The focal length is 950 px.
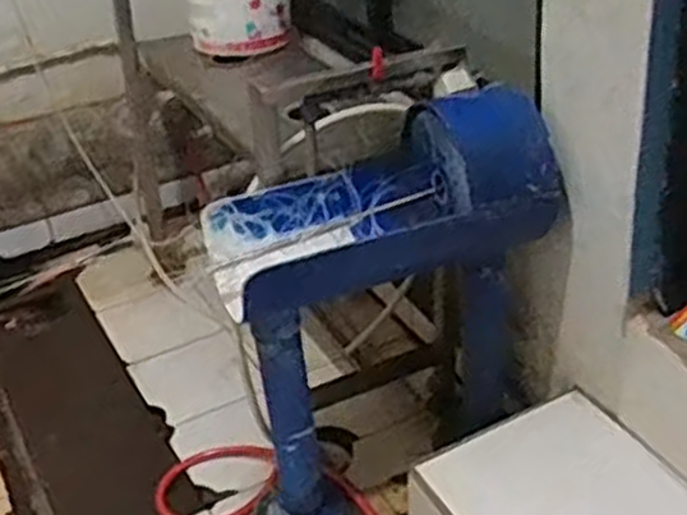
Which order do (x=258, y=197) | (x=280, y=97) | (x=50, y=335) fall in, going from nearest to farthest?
(x=258, y=197) < (x=280, y=97) < (x=50, y=335)

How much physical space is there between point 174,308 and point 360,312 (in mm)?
526

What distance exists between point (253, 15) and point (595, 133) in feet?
3.470

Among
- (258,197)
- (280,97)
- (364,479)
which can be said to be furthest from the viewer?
(364,479)

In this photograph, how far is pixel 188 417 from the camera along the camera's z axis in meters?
2.278

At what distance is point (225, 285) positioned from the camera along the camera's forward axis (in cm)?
174.0

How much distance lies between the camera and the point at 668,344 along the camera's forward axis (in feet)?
5.462

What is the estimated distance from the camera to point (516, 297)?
1889 millimetres

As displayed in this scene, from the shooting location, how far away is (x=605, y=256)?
5.516ft

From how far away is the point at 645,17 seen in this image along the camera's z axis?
139.1 cm

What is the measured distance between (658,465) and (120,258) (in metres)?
1.694

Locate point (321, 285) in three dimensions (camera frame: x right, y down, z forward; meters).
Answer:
(-0.041, 0.052, 1.765)

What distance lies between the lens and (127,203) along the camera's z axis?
285.2 centimetres

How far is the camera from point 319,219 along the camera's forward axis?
68.47 inches

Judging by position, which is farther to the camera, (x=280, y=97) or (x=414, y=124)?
(x=280, y=97)

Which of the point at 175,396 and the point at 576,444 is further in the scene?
the point at 175,396

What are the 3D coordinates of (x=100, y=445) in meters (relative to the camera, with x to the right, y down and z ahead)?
(-0.599, 0.463, 2.372)

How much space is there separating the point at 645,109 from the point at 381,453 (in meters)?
1.074

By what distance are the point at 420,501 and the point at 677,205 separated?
0.702 metres

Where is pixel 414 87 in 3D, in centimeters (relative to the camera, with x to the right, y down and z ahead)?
(13.8, -33.0, 182.6)

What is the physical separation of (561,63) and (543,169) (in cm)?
18.7

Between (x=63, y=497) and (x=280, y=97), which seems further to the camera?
(x=63, y=497)

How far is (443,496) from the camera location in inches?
68.04
